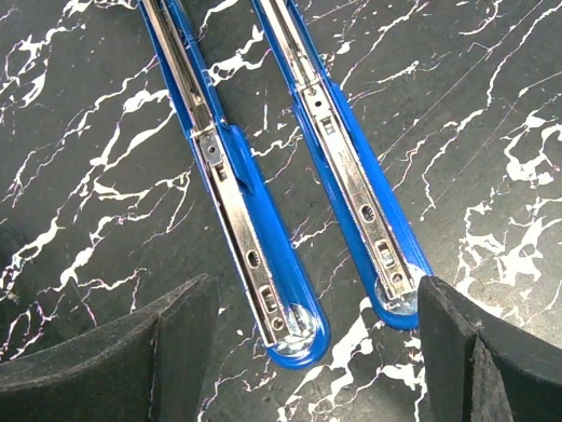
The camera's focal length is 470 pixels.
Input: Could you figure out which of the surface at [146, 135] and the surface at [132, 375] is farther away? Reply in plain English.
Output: The surface at [146, 135] is farther.
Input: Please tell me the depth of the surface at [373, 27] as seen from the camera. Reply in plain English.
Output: Depth: 11.7 in.
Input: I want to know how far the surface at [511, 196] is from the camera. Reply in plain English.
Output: 9.5 in.
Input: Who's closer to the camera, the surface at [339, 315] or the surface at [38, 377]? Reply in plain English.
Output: It's the surface at [38, 377].
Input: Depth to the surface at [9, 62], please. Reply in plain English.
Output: The camera is 15.2 in from the surface at [9, 62].
